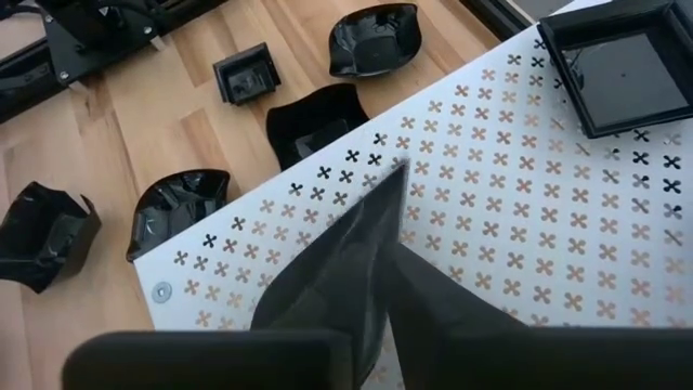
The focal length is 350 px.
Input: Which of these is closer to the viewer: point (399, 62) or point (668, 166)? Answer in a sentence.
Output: Comparing how far point (399, 62) and point (668, 166) are from the camera, the nearer is point (668, 166).
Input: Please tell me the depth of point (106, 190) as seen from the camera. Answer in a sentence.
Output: The distance between the lens and point (106, 190) is 35.6 cm.
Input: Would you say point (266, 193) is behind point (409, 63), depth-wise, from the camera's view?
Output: no
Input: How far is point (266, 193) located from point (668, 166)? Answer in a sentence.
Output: Point (668, 166) lies at a distance from point (266, 193) of about 17.8 cm.
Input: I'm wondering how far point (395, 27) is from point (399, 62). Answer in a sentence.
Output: The real-world distance between point (399, 62) and point (395, 27) is approximately 4.2 cm.
